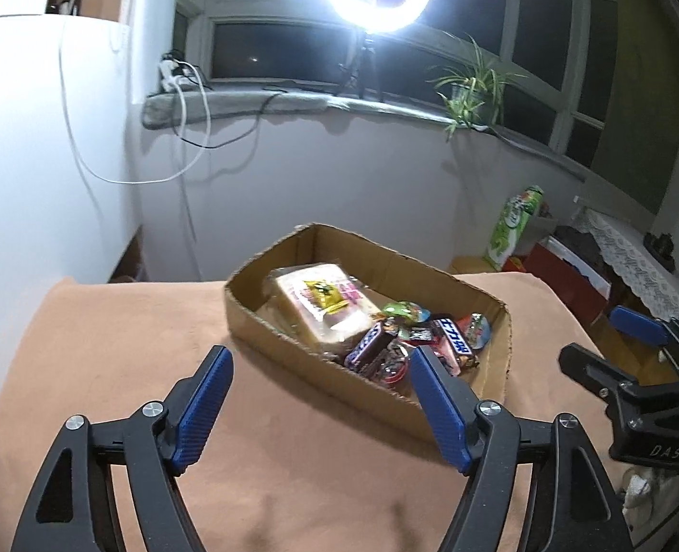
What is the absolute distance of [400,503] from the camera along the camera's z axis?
0.176 metres

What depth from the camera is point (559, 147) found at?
1539 millimetres

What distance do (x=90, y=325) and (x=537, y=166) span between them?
1.194m

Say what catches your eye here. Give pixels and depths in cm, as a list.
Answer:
- wrapped bread loaf (322, 303): 26.4 cm
- shallow cardboard box (279, 340): 22.1 cm

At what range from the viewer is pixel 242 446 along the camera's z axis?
19.7 cm

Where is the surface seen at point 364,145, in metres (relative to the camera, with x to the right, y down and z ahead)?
(0.064, -0.315, 0.666)

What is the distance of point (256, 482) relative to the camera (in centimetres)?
17.5

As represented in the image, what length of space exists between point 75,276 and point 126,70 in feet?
1.497

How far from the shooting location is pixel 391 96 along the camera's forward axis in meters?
1.264

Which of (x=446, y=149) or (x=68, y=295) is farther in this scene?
(x=446, y=149)

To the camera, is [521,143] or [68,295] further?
[521,143]

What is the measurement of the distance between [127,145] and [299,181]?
17.25 inches

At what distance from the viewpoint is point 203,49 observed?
2.988ft

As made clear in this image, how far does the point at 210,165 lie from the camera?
610 mm

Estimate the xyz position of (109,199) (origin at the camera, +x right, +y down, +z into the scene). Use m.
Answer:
(-0.470, -0.158, 0.455)

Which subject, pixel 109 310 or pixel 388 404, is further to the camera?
pixel 109 310

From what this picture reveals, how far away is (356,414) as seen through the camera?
0.239m

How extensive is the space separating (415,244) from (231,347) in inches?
28.70
